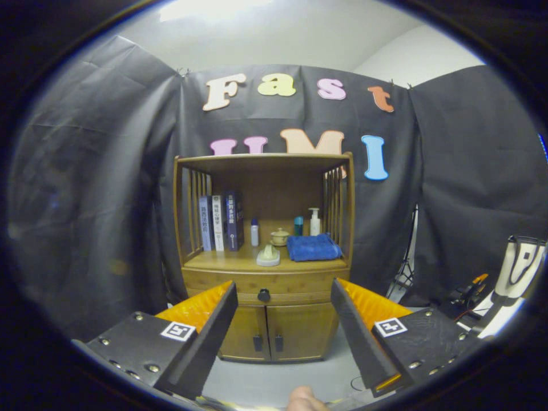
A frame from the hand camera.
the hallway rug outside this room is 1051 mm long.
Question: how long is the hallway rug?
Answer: the hallway rug is 1051 mm long.

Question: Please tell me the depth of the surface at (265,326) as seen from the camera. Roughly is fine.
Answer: 523 millimeters

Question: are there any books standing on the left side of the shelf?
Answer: yes, there are

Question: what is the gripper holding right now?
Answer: nothing, its jaws are open and empty

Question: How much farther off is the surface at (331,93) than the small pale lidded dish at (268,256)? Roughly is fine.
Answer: 371 millimeters

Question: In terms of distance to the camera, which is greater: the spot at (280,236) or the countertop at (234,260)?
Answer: The spot at (280,236)

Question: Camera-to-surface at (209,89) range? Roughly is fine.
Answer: 962 millimeters

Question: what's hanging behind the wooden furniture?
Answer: black cloth with colourful letters on it

